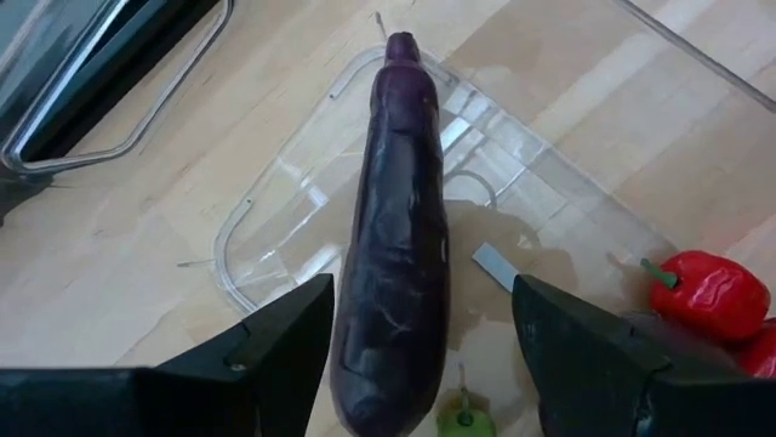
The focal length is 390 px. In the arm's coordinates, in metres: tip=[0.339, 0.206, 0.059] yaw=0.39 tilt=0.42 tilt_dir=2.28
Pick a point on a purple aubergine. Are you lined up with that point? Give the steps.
Purple aubergine: pixel (394, 244)
Spot straight below the gripper: (429, 287)
Error right in the picture: about -0.011 m
Error up in the picture: about 0.013 m
Picture right, in the arm's axes = (cos(yaw), sin(yaw)) = (cos(0.39), sin(0.39)) = (0.925, 0.380)
Picture up, in the arm's axes = (-sin(yaw), cos(yaw)) = (-0.380, 0.925)
Move = error right * picture right + error up * picture up = -0.011 * (0.925, 0.380) + 0.013 * (-0.380, 0.925) = (-0.015, 0.008) m
Target = tip + move = (0.339, 0.206) + (-0.015, 0.008) = (0.324, 0.214) m
Distance to move = sqrt((-0.015)^2 + 0.008^2) = 0.017 m
Lined up (within 0.02 m)? 0.017 < 0.02, so yes
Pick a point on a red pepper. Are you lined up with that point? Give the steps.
Red pepper: pixel (709, 295)
Spot straight below the gripper: (429, 287)
Error right in the picture: about 0.097 m
Error up in the picture: about -0.006 m
Picture right, in the arm's axes = (cos(yaw), sin(yaw)) = (cos(0.39), sin(0.39)) = (0.925, 0.380)
Picture up, in the arm's axes = (-sin(yaw), cos(yaw)) = (-0.380, 0.925)
Move = error right * picture right + error up * picture up = 0.097 * (0.925, 0.380) + (-0.006) * (-0.380, 0.925) = (0.092, 0.031) m
Target = tip + move = (0.339, 0.206) + (0.092, 0.031) = (0.431, 0.237) m
Distance to move = sqrt(0.092^2 + 0.031^2) = 0.097 m
Lined up (within 0.02 m)? 0.097 >= 0.02, so no
